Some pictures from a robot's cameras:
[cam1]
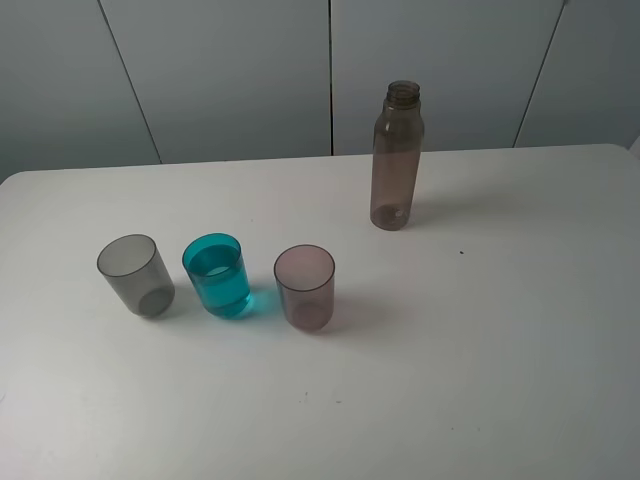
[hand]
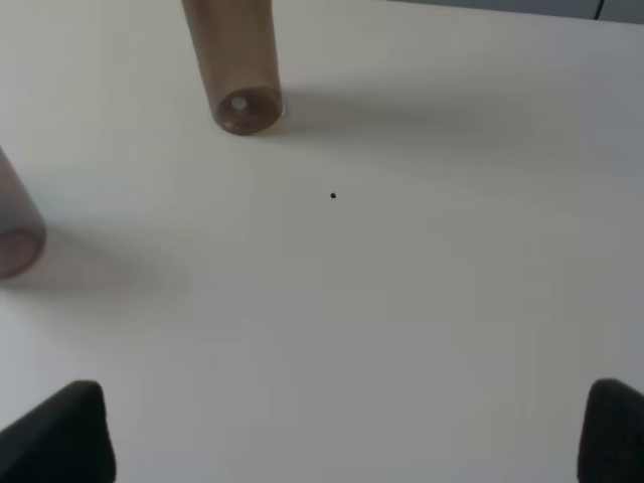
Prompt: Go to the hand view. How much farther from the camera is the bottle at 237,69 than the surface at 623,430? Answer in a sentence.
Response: Relative to the camera, the bottle at 237,69 is deeper than the surface at 623,430 by 14.1 inches.

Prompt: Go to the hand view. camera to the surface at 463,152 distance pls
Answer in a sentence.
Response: The surface at 463,152 lies at roughly 19.2 inches from the camera.

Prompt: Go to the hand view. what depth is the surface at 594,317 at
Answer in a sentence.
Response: The surface at 594,317 appears at a camera distance of 15.1 inches.

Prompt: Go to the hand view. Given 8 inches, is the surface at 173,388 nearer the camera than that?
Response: Nope.

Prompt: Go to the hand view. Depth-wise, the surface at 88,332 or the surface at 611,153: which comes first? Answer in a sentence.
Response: Between the surface at 88,332 and the surface at 611,153, the one closer to the camera is the surface at 88,332.

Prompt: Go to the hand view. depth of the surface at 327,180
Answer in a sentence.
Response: Measured from the camera, the surface at 327,180 is 18.3 inches away.

